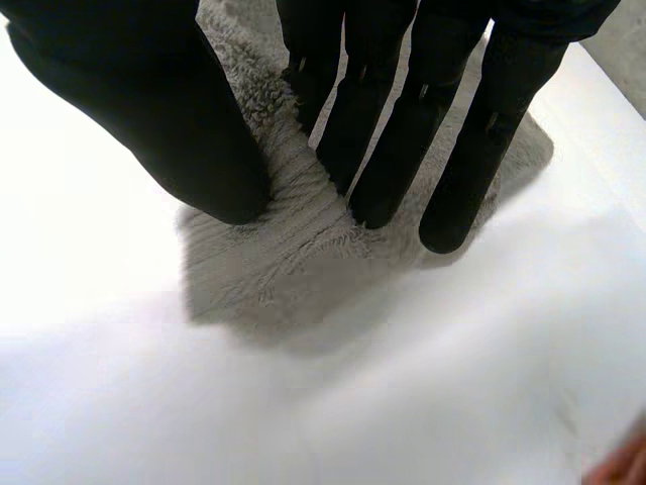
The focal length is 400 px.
[request] Find the distance between point (608, 49) and the camera. (Unit: inches)
[reply] 19.8 in, roughly.
[request] is point (638, 142) more distant from the lens than point (582, 180)
(yes/no)
[reply] yes
[request] Find the real distance, not the image one, between point (582, 180) and point (638, 142). (Unit: inches)
[reply] I'd say 5.1 in.
[request] Checking: how far is point (628, 174) from my camera right now (inches)?
[reply] The camera is 15.6 in from point (628, 174).
